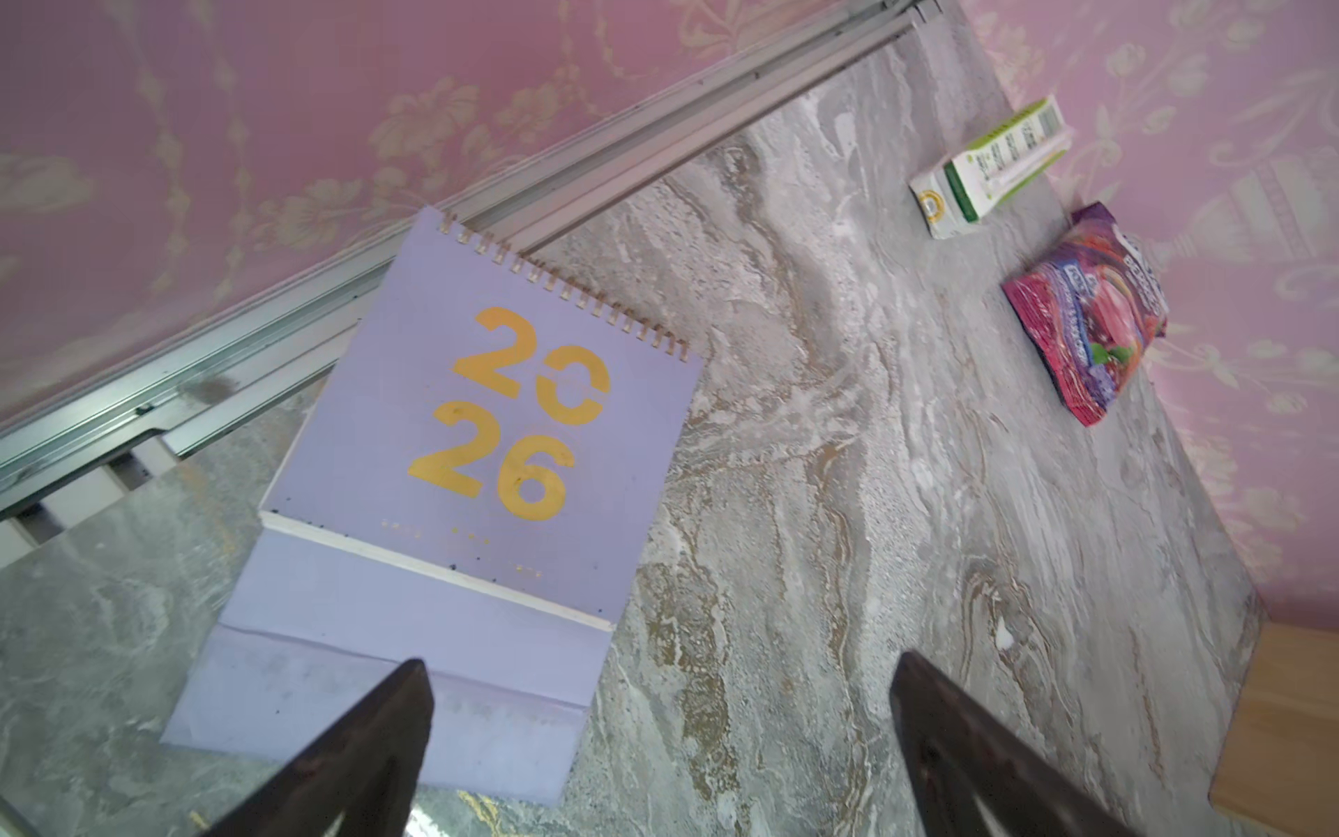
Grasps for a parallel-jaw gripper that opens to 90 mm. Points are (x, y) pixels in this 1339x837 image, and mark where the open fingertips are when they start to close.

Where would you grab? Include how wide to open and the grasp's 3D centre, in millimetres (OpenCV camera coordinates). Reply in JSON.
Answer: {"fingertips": [[967, 130], [1005, 213]], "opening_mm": 65, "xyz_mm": [244, -170, 355]}

